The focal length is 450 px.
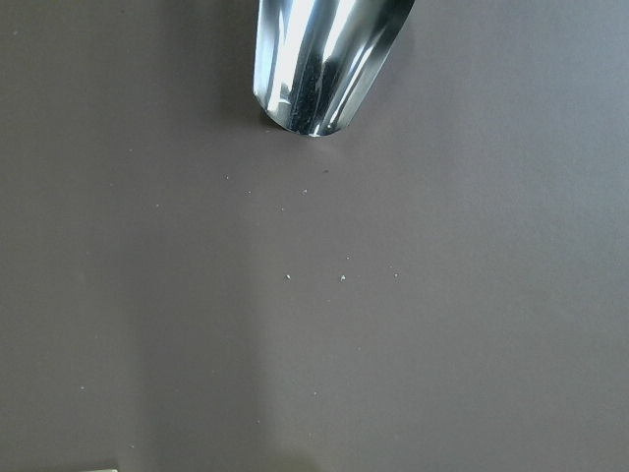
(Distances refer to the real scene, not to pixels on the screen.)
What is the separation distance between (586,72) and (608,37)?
0.03 meters

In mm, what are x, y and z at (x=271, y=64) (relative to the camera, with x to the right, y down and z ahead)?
(-29, -111, 297)

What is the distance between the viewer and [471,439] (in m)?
0.34

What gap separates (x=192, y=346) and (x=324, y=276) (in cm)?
11.0

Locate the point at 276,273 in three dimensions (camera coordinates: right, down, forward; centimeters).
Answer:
(-2.8, 2.8, 32.9)

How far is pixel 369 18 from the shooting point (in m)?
0.29

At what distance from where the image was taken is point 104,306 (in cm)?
33.1

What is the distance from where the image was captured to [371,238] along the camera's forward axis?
32.7 cm

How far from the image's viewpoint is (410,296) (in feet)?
1.08

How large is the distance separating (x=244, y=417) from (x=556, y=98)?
32.1cm

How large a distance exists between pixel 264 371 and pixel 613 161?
0.29 metres

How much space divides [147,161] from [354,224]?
0.15 m

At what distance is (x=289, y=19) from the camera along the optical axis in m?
0.29

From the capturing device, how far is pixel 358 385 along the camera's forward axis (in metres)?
0.33

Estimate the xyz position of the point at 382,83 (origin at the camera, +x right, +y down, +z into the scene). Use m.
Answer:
(0.048, -0.107, 0.322)

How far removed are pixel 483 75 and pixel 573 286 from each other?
0.542 feet

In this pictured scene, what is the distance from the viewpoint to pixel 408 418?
33.4 centimetres

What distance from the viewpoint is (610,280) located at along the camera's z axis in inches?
12.90
